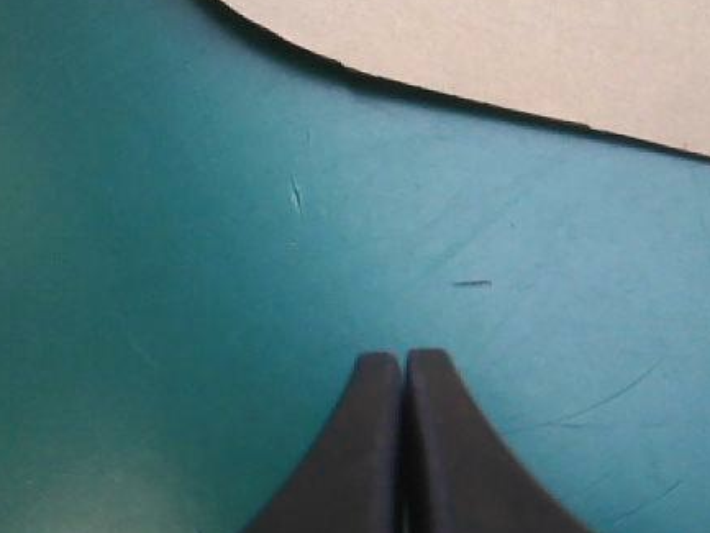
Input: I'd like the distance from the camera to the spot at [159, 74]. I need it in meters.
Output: 0.220
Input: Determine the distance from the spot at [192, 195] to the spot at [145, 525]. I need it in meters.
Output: 0.080
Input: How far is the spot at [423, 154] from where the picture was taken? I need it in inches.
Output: 8.2
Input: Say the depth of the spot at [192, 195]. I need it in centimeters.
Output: 21.3
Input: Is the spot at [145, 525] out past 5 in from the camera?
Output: Yes
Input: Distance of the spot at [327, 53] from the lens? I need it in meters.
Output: 0.214
